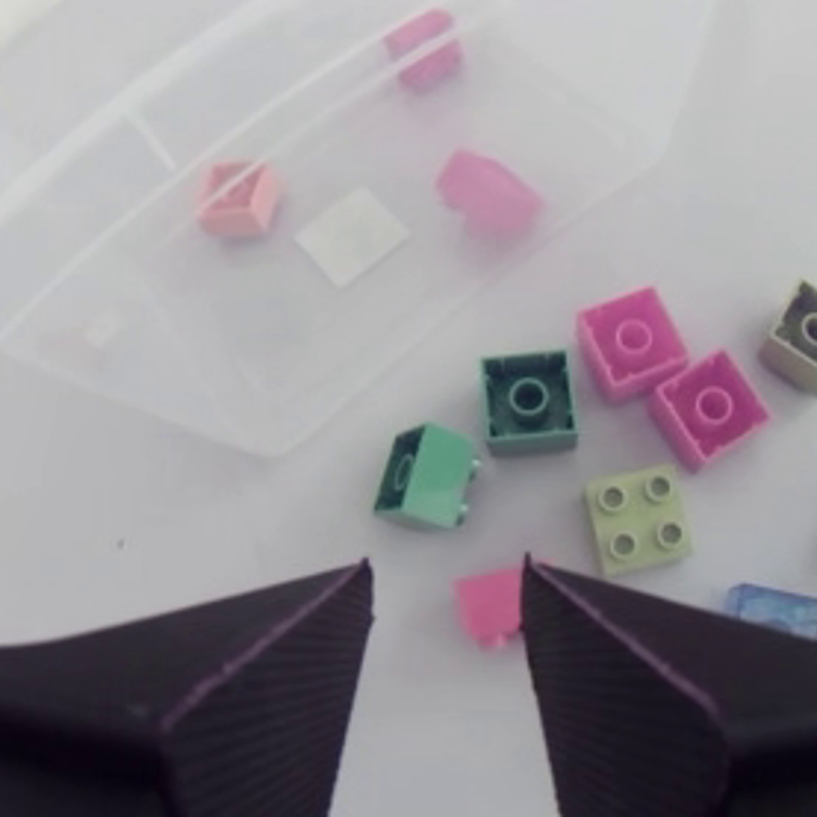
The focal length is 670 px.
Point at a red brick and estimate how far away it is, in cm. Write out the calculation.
Position in the image: (494, 606)
Endpoints: (488, 573), (488, 647)
Size in pixels = 647 − 573 = 74 px
Real size ≈ 2.3 cm
Depth = focal length × real size ÷ size in pixels = 670 × 2.3 ÷ 74 = 20.8 cm
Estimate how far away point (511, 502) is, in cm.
23.7
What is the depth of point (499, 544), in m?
0.233
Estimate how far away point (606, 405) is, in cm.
24.4
